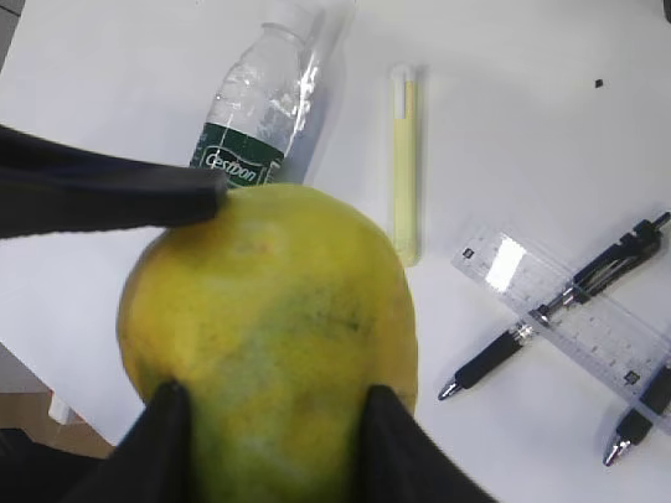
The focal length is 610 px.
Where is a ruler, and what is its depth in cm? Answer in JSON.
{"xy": [614, 346], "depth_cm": 29.5}
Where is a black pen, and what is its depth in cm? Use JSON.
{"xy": [639, 244], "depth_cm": 29.5}
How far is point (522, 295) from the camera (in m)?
0.324
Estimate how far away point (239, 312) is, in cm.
10.3
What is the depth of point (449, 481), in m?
0.081
